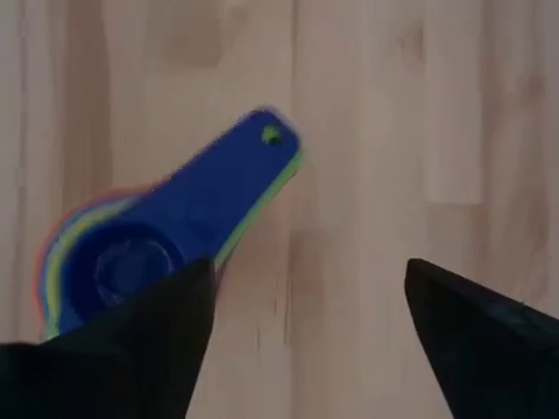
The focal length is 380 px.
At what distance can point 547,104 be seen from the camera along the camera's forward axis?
26.8 centimetres

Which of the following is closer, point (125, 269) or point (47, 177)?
point (125, 269)

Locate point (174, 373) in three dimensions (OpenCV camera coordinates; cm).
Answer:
(-2.1, 3.2, 7.4)

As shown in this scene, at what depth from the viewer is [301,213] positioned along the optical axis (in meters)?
0.242

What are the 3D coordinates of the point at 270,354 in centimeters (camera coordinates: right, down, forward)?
(-0.5, 9.1, 23.6)

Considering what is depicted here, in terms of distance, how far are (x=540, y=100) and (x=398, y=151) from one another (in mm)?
117

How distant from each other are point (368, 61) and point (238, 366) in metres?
0.216

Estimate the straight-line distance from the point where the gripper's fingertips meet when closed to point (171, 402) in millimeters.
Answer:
52

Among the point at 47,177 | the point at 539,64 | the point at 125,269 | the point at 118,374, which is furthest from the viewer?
the point at 539,64

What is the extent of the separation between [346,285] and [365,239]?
33 mm

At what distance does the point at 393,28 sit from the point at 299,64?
7.1cm

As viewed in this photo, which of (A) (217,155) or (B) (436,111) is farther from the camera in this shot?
(B) (436,111)

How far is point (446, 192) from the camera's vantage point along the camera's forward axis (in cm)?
25.5

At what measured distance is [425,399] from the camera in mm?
246

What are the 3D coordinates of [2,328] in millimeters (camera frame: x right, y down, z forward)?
(-160, 69, 218)

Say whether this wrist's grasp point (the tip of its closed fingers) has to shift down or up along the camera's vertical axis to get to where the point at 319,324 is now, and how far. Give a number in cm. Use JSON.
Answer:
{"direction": "down", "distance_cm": 5.3}

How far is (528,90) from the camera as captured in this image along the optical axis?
0.266m

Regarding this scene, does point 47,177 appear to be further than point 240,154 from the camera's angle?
Yes

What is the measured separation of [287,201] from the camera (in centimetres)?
24.2

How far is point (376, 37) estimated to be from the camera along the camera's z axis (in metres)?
0.254

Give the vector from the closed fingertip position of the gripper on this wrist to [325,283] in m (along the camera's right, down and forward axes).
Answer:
(0.018, 0.028, 0.133)

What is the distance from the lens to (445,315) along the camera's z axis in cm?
8.6

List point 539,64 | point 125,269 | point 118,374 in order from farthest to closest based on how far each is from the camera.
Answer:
1. point 539,64
2. point 125,269
3. point 118,374

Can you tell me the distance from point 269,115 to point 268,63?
7.6cm

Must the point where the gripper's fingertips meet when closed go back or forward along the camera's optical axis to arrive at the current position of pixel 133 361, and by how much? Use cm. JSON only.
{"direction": "back", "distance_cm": 5.2}

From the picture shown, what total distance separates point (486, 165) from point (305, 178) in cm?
12.9

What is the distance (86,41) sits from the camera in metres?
0.232
